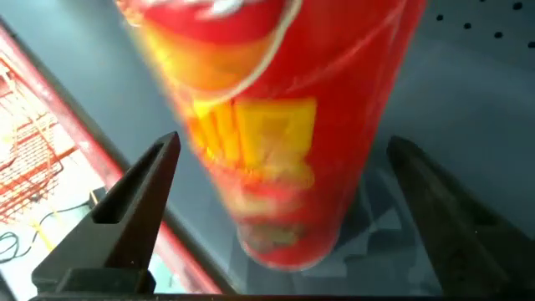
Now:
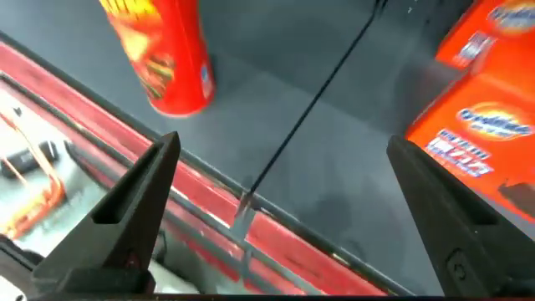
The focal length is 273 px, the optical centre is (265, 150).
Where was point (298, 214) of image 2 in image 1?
out of view
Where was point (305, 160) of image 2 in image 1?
out of view
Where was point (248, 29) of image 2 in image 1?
[393, 124]
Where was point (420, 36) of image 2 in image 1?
out of view
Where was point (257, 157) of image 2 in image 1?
out of view
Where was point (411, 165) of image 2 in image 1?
on the gripper
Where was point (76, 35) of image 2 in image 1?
[164, 119]
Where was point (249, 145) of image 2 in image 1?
out of view
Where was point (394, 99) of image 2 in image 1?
out of view
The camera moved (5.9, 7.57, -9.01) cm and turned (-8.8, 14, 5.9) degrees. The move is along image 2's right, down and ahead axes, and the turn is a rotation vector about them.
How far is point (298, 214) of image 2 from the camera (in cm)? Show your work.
In image 1: out of view, so can't triangulate
Estimated depth ≈ 21.5 cm
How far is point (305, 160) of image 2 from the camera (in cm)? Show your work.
In image 1: out of view, so can't triangulate
Estimated depth ≈ 23.5 cm
